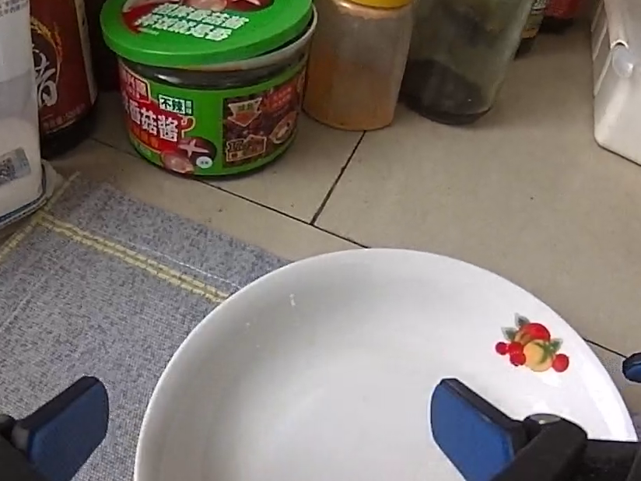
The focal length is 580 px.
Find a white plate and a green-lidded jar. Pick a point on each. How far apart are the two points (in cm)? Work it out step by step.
White plate: at (287, 419), depth ≈ 21.4 cm
Green-lidded jar: at (209, 40), depth ≈ 23.6 cm
Difference across the image ≈ 15.8 cm
Depth difference = 23.6 - 21.4 = 2.2 cm
Total distance = sqrt(difference across the image^2 + depth difference^2) = sqrt(15.8^2 + 2.2^2) = 16.0 cm
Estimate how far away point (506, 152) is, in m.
0.329
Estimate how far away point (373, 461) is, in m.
0.205
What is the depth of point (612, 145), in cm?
33.4
